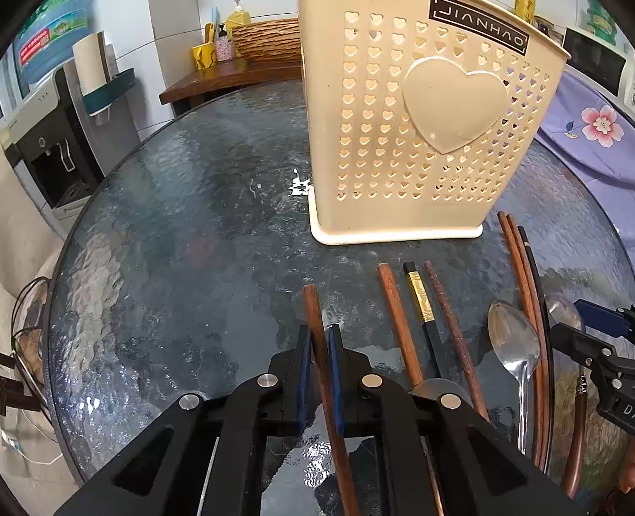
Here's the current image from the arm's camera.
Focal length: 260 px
1. Which one is more in the foreground, the brown wooden chopstick at 315,315 or the cream perforated utensil holder at 424,124?
The cream perforated utensil holder.
2. From the camera, how far is the spot at 404,115?
9.6cm.
3. How much further from the lens than the spot at 367,409 is the spot at 331,171?
5.7cm.
